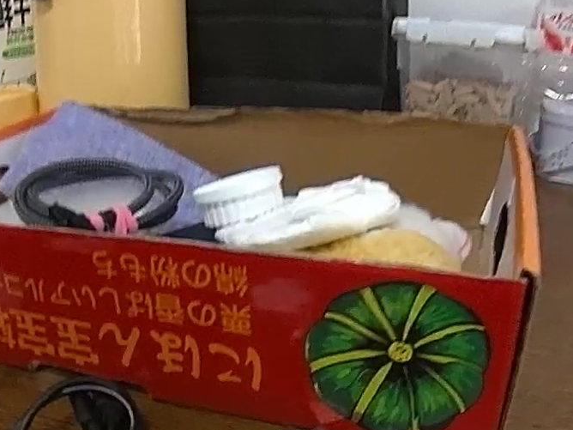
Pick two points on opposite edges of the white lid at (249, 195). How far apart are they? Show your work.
Real size: about 3.7 cm
Endpoints: (201, 211), (281, 185)
Apparent size = sqrt((281 - 201)^2 + (211 - 185)^2) = 84 px
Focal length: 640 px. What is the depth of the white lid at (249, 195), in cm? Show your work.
Depth = focal length * real size / apparent size = 640 * 3.7 / 84 = 28.2 cm
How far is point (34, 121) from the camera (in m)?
0.409
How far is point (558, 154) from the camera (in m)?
0.514
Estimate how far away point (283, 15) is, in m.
0.559
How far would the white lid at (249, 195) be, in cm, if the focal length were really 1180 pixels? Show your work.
Depth = focal length * real size / apparent size = 1180 * 3.7 / 84 = 52.0 cm
